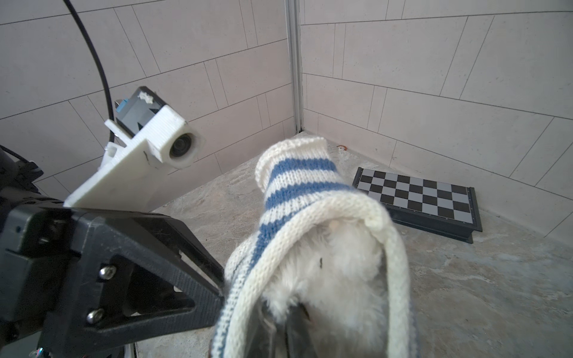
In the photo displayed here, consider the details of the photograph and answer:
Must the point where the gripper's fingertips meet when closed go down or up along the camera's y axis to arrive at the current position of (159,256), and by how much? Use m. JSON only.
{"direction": "up", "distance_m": 0.018}

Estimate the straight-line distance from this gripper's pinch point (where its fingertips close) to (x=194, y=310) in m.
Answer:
0.047

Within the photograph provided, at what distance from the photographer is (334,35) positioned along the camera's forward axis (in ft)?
1.921

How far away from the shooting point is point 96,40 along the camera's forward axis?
1.484ft

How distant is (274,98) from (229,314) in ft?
2.562

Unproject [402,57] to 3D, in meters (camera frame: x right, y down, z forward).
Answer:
(0.300, -0.300, 0.477)

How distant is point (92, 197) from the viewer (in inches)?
4.92

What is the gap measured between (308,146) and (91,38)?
616 millimetres

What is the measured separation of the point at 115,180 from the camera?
0.426ft

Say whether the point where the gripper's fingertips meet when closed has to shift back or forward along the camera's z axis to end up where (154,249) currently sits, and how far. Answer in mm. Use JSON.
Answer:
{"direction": "forward", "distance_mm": 18}

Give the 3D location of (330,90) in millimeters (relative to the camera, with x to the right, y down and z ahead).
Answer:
(184, -325, 681)

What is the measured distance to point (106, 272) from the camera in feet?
0.348

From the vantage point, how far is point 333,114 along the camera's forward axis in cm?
71.9

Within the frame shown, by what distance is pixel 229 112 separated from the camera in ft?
2.273

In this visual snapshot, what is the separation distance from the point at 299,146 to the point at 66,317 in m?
0.146

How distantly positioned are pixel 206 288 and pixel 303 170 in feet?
0.262

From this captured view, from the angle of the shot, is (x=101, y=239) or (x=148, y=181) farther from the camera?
(x=148, y=181)

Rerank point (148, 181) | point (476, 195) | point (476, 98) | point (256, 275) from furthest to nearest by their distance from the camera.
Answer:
point (476, 195)
point (476, 98)
point (148, 181)
point (256, 275)

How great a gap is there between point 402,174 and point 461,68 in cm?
26.2

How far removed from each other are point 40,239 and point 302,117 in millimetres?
851

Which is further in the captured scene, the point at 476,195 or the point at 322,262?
the point at 476,195

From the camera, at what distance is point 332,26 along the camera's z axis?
57.9 centimetres

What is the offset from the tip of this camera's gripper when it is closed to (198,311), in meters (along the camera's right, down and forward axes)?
(-0.041, 0.010, 0.015)

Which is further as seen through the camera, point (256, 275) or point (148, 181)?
point (148, 181)

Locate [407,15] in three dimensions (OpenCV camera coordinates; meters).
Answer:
(0.285, -0.360, 0.436)

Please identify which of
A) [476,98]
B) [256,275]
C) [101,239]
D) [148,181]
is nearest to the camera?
[256,275]

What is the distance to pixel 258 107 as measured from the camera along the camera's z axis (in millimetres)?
745
